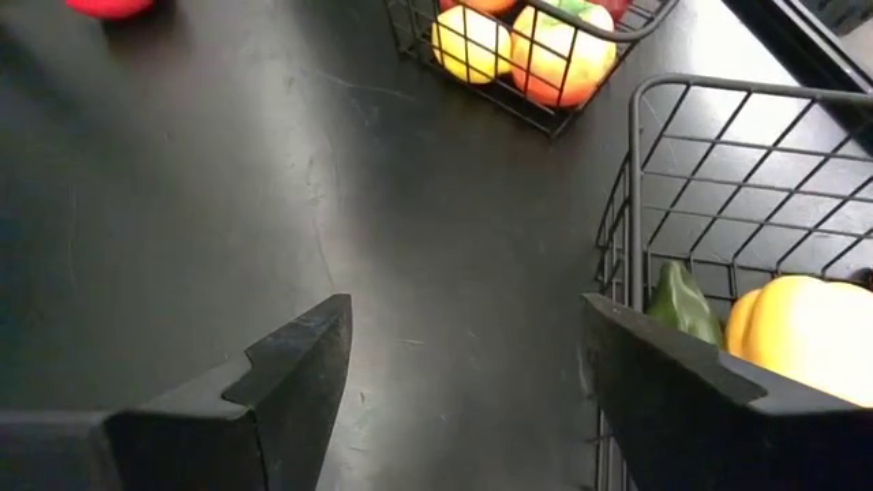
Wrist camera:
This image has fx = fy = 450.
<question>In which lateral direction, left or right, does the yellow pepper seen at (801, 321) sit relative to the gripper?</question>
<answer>Looks like right.</answer>
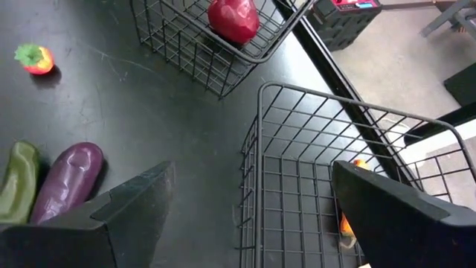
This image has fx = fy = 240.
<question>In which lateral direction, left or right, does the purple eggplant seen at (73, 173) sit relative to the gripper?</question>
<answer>Looks like left.</answer>
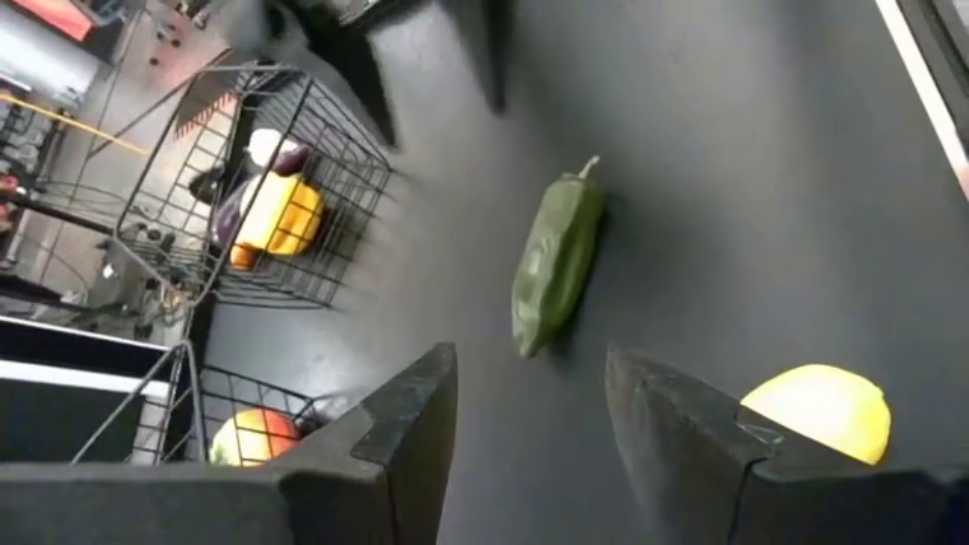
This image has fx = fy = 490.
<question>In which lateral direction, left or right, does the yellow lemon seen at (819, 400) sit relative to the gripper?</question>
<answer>Looks like right.</answer>
